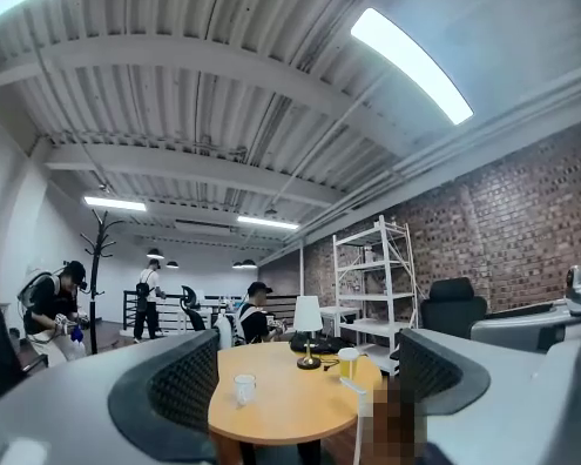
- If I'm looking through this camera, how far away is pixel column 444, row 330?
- ~88.2 centimetres
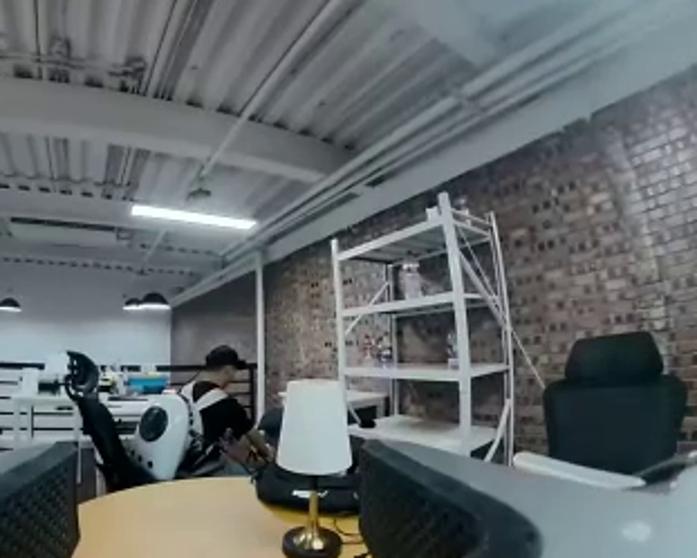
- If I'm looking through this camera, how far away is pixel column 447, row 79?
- ~237.4 centimetres
